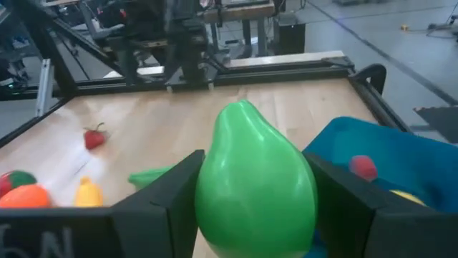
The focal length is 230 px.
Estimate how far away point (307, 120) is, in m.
0.414
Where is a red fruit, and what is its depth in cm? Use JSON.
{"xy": [363, 168], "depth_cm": 26.6}
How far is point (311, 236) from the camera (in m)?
0.075
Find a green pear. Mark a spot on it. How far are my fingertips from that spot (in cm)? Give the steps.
Where the fingertips would meet: at (251, 167), depth ≈ 10.9 cm
Green pear: at (256, 199), depth ≈ 7.0 cm
Forward = object depth - fingertip depth = 7.0 - 10.9 = -3.9 cm
Right of the fingertips ≈ -0.2 cm
Down from the fingertips ≈ 0.3 cm
Distance = √(forward² + right² + down²) = √((-3.9)² + (-0.2)² + 0.3²) = 3.9 cm
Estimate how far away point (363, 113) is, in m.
0.406
